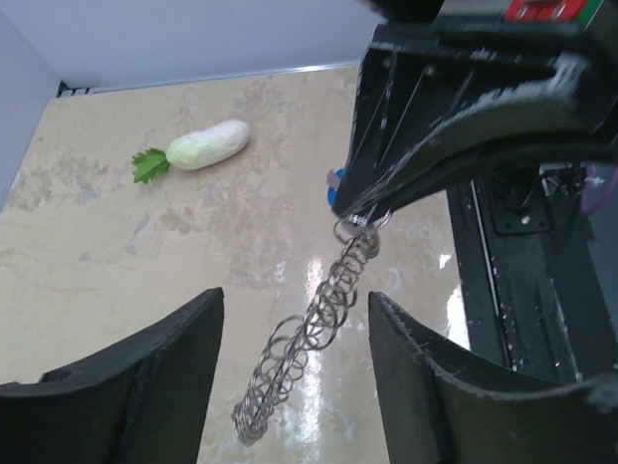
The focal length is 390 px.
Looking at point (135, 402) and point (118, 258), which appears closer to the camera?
point (135, 402)

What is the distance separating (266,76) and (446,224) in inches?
16.08

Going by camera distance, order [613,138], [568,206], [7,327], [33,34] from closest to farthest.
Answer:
[613,138]
[568,206]
[7,327]
[33,34]

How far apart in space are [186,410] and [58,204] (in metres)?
0.643

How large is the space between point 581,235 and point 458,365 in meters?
0.490

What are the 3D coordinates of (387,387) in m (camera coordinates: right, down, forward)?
(0.022, 0.044, 0.108)

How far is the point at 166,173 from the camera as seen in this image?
0.615 metres

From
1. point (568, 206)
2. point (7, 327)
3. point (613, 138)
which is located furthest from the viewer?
point (7, 327)

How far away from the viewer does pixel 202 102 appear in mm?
678

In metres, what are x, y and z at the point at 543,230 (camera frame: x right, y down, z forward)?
(0.291, -0.002, 0.472)

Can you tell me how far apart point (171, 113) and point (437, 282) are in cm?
52.0

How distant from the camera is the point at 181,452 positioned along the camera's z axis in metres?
0.100

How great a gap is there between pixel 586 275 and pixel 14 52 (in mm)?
946

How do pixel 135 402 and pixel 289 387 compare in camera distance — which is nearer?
pixel 135 402

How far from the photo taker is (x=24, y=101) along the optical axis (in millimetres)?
694

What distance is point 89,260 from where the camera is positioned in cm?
56.5

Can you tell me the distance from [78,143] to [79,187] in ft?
0.323

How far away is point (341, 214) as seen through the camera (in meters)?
0.186

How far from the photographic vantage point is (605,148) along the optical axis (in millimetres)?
109

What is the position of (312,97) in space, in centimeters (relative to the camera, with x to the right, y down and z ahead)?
(0.7, -22.3, 64.3)

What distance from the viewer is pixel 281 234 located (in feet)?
1.758

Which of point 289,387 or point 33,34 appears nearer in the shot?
point 289,387

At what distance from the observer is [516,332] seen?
0.431m
